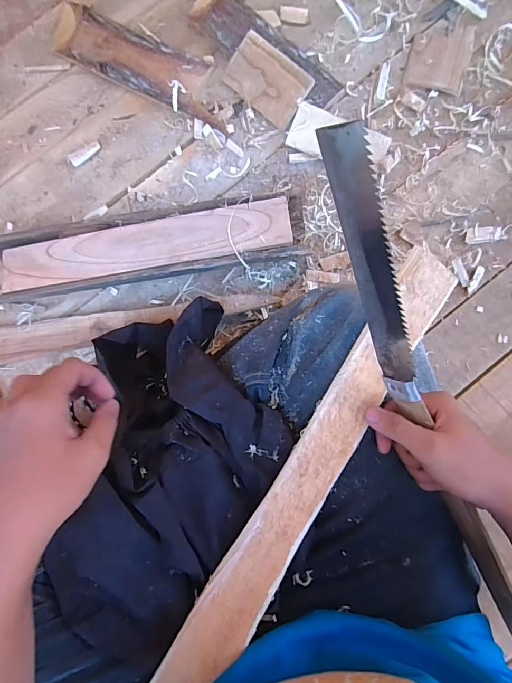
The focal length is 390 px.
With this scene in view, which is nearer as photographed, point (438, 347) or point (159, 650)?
point (159, 650)

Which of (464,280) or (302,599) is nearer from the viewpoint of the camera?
(302,599)

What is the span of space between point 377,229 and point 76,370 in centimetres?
22.8

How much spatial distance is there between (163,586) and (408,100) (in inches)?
26.86

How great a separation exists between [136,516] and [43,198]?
1.593ft

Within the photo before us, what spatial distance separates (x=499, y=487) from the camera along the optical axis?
28.0 centimetres

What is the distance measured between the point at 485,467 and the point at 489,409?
0.913 feet

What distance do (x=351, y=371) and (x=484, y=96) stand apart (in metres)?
0.52

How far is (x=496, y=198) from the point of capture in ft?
1.82

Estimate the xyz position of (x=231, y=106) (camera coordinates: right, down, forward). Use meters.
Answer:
(-0.036, -0.349, 0.578)

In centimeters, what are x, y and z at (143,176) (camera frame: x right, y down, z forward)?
(-16.7, -24.6, 58.0)

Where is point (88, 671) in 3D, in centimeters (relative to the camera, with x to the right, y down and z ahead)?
(-13.9, 27.4, 32.3)

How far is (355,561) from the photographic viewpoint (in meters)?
0.35

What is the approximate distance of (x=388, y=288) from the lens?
0.822 feet

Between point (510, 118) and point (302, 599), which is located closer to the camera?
point (302, 599)

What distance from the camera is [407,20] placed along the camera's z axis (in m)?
0.58

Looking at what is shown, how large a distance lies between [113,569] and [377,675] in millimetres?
219

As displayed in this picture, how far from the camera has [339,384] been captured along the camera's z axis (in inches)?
13.17

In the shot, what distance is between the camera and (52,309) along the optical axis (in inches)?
22.03

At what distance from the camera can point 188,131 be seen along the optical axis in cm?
57.8

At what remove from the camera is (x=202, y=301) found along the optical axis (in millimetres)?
450
